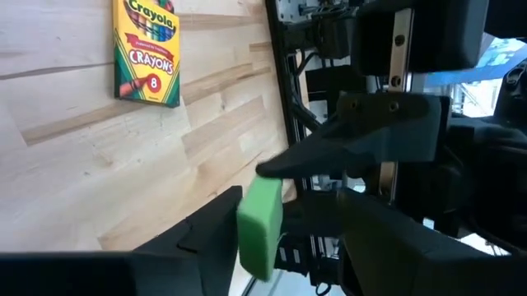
**What direction, left or right, puts the gripper in line with the crayon box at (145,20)?**
The answer is left.

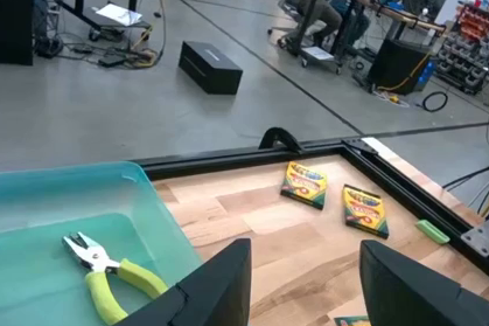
**What direction, left or right, puts the gripper in line with the teal tray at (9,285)?**
The answer is left.

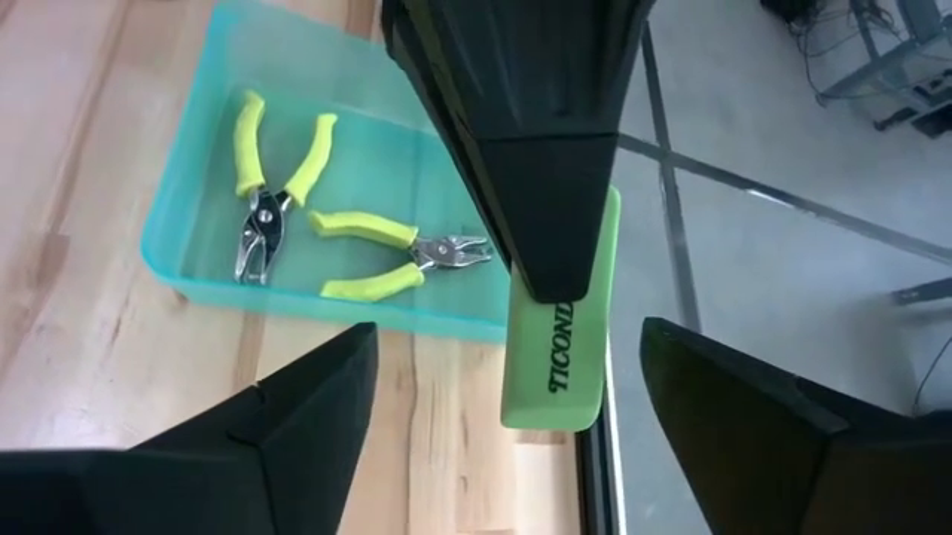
**What direction, left or right, puts the gripper in line with the teal tray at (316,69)?**
The answer is left.

